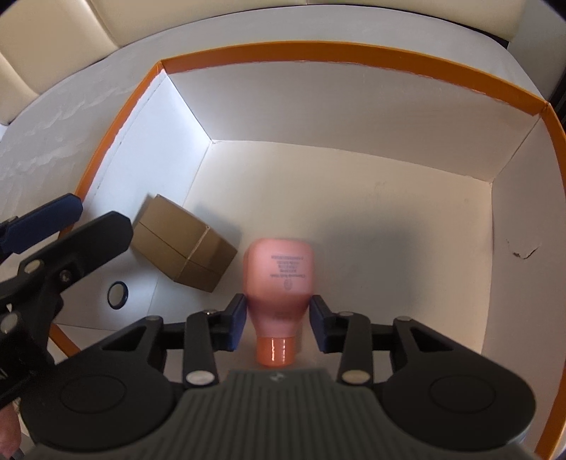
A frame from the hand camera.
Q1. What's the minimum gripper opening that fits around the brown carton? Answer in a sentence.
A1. The brown carton measures 0.048 m across.

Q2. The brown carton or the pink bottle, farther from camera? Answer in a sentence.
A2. In terms of distance to the camera, between the brown carton and the pink bottle the larger belongs to the brown carton.

